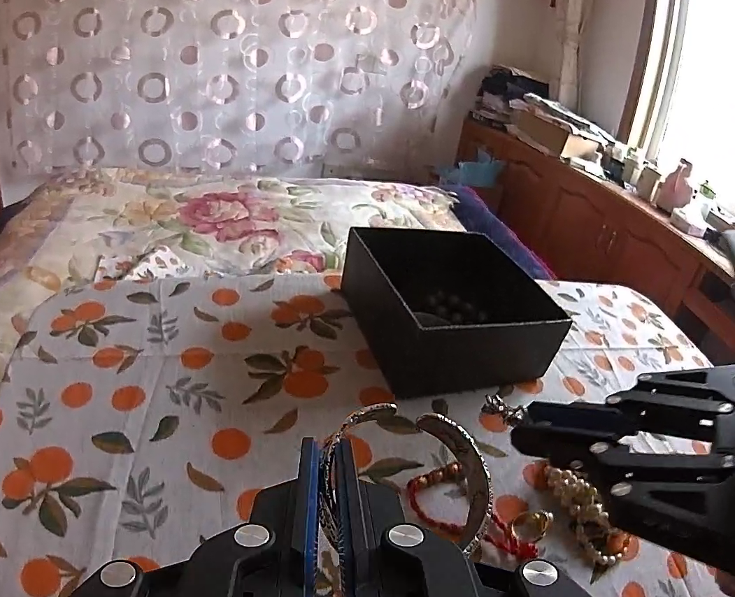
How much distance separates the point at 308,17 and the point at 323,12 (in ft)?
0.244

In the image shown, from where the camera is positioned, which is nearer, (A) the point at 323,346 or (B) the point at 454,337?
(B) the point at 454,337

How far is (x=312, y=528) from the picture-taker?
0.079 m

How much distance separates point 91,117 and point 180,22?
1.941ft

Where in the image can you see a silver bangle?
(464, 457)

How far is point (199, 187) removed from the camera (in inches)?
47.33

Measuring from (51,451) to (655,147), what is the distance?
2368 millimetres

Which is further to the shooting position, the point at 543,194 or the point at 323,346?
the point at 543,194

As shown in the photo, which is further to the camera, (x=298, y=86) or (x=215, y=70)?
(x=298, y=86)

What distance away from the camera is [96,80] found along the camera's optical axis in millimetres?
1482

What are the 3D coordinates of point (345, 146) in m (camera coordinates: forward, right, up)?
(2.108, -0.102, 0.780)

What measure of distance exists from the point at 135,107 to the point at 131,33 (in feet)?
1.206

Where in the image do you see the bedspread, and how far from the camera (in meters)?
(119, 428), 0.200 meters

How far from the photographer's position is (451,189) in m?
1.555

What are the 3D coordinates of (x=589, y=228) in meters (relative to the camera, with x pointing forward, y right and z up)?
(1.539, 0.885, 0.293)

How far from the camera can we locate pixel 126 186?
3.616 feet

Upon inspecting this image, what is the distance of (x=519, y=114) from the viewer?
1892 millimetres

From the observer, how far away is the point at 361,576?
6.7 cm

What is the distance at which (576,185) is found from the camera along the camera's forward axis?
158.8cm
